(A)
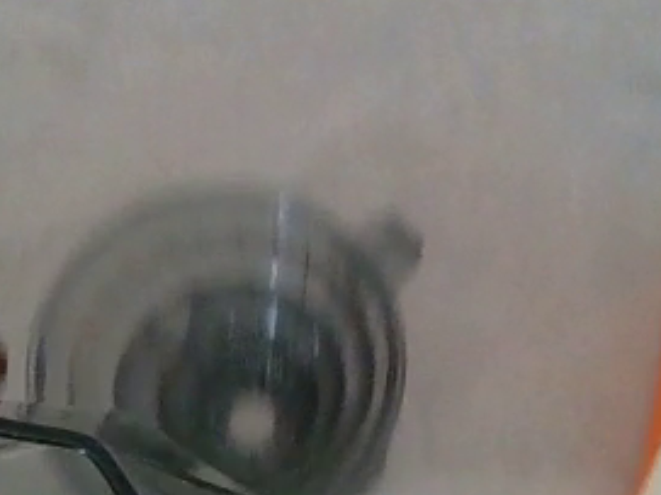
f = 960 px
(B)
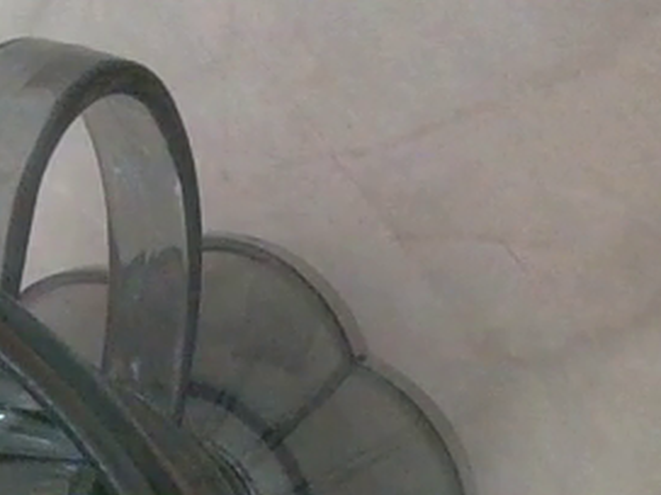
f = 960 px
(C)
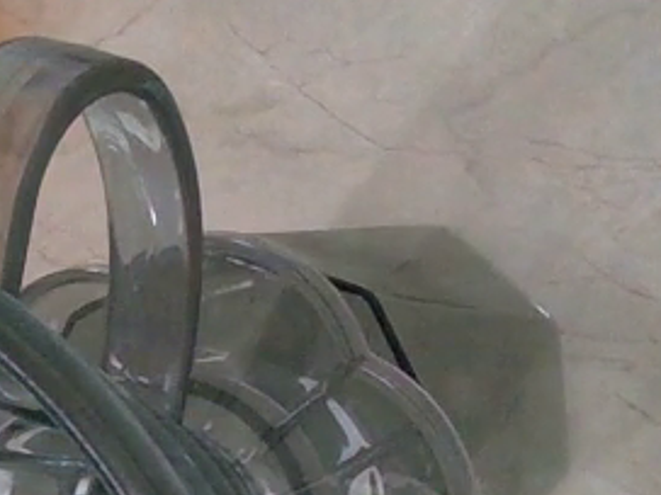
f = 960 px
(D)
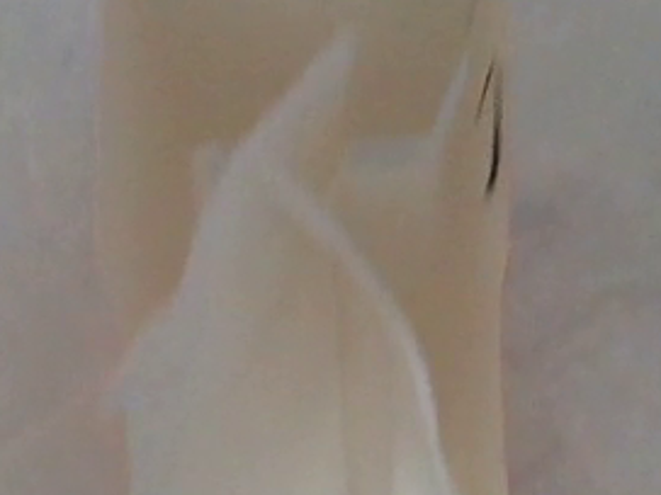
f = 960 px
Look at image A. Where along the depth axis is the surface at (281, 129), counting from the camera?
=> 381 mm.
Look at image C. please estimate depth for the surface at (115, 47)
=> 287 mm.
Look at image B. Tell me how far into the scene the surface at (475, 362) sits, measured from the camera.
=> 157 mm.
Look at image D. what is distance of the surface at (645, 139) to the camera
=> 235 mm.
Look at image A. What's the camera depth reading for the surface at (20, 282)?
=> 363 mm.
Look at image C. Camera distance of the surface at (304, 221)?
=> 264 mm.
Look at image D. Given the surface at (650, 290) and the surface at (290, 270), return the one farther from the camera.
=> The surface at (650, 290).
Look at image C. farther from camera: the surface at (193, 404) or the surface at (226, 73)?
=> The surface at (226, 73).
